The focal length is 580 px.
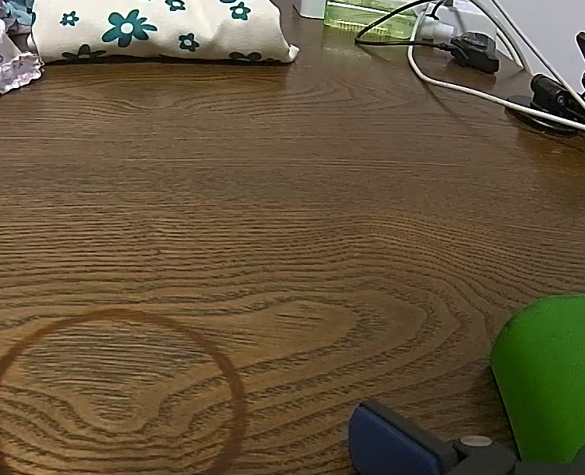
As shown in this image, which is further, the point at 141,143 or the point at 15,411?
the point at 141,143

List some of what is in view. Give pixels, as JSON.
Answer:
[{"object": "ring stain", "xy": [116, 411]}]

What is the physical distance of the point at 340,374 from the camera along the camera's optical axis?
0.180 m

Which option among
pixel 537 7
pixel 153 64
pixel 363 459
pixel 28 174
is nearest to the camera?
pixel 363 459

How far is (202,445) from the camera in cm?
15.2

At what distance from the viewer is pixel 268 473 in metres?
0.148

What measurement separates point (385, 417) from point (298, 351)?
57 millimetres

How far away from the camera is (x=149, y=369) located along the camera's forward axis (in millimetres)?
171

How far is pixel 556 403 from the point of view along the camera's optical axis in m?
0.151

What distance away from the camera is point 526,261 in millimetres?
250

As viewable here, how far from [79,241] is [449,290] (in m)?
0.146

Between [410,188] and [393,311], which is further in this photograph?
[410,188]

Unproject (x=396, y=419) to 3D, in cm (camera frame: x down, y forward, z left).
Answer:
(4.2, 13.1, -2.5)

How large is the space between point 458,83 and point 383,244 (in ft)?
0.842

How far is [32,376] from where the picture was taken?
16.0cm

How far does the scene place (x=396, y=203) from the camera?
0.898 ft

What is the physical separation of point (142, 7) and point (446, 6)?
0.320 m

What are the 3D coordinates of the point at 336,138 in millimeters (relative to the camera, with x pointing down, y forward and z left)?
(-54, 322, -25)
